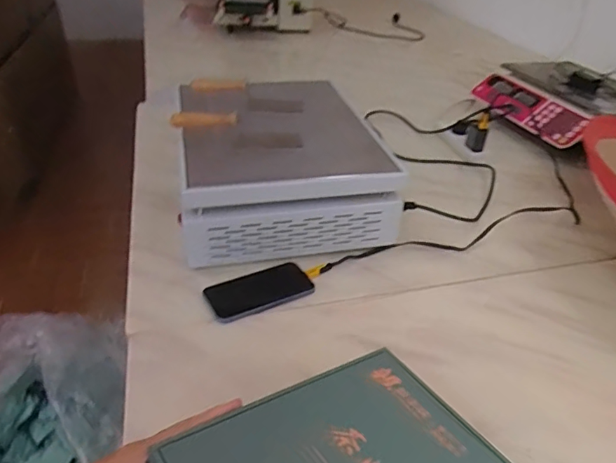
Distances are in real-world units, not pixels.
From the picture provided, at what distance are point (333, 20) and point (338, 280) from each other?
1.56 meters

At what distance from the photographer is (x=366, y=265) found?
2.424ft

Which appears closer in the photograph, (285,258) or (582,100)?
(285,258)

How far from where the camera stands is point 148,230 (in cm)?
76.3

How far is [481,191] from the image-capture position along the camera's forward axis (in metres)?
0.91

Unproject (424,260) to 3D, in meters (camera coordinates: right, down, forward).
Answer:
(0.176, 0.044, 0.749)

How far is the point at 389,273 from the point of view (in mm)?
719

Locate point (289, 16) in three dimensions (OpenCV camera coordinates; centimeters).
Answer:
(-6.8, -80.2, 184.7)

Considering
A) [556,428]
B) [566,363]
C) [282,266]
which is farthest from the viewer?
[282,266]

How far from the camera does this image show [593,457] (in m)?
0.51

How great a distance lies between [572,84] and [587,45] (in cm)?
61.4

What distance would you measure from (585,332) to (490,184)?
37.5cm

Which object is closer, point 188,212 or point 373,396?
point 373,396

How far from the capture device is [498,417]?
1.789ft

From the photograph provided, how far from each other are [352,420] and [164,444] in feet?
0.47

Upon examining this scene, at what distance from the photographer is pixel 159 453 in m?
0.34

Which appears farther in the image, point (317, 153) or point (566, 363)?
point (317, 153)

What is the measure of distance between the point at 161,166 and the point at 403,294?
1.556 feet

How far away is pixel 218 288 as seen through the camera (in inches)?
26.85

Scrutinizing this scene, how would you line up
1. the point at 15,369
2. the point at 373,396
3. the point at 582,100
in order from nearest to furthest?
the point at 373,396, the point at 15,369, the point at 582,100

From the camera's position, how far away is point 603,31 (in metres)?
1.57

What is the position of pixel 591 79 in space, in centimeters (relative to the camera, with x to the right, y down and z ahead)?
(65.7, -35.2, 114.3)

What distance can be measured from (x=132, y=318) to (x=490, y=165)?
2.424ft
